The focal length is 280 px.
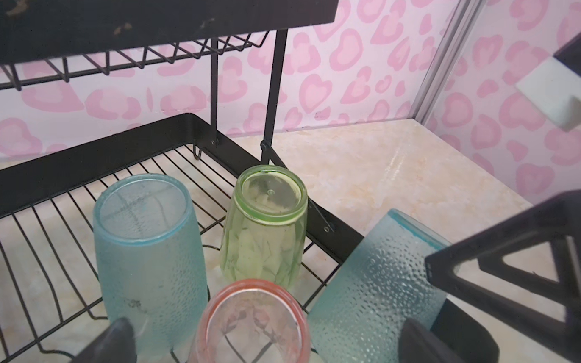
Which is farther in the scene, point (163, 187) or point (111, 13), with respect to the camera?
point (163, 187)

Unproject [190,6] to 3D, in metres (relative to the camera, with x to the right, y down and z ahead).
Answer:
(-0.043, -0.070, 0.116)

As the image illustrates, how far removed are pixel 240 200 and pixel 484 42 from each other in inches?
24.23

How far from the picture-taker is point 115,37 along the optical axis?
0.099m

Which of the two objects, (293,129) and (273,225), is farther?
(293,129)

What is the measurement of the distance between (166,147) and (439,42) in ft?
1.935

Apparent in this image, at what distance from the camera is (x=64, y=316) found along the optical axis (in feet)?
0.747

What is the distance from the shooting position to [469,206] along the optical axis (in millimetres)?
473

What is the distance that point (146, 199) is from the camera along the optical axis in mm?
173

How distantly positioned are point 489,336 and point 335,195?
0.768 ft

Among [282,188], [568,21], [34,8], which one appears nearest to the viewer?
[34,8]

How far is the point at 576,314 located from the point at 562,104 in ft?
0.315

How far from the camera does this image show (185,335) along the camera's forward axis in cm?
22.2

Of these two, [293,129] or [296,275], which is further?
[293,129]

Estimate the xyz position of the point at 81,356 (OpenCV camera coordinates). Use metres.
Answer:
(-0.056, 0.044, 0.072)

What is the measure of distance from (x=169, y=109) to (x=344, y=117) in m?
0.369

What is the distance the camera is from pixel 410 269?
0.633 ft

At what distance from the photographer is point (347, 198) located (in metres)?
0.431

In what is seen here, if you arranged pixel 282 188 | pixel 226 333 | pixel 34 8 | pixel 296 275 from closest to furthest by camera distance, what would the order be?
pixel 34 8
pixel 226 333
pixel 282 188
pixel 296 275

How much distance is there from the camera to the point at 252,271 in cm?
24.5

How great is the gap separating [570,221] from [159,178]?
0.690 feet

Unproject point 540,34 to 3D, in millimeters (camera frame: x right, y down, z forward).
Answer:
(418, -233, 515)

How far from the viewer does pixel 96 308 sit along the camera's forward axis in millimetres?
237
